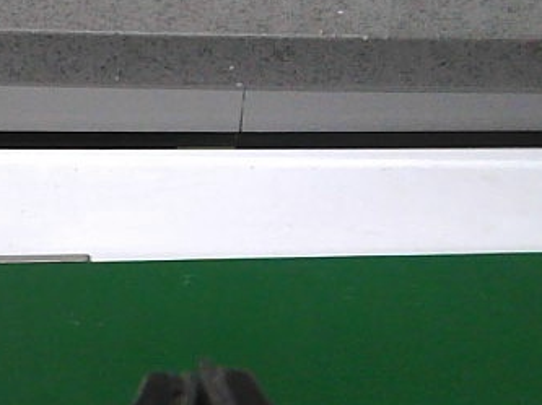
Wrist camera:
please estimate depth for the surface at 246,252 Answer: 51.5 cm
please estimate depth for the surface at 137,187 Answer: 55.1 cm
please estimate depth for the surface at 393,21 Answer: 56.1 cm
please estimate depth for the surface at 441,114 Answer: 60.6 cm
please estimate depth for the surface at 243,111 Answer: 58.2 cm
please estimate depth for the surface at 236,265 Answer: 40.9 cm
